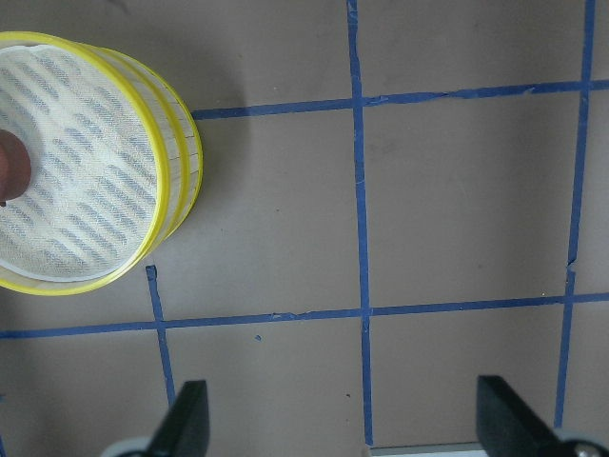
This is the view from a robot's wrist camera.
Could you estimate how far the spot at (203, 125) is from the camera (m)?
About 0.473 m.
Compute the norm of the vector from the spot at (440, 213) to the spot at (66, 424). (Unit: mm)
About 537 mm.
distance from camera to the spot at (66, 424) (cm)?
About 56.8 cm.
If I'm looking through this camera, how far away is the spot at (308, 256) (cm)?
About 50.8 cm.
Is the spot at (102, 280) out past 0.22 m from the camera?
Yes.
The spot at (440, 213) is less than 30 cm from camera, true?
No.
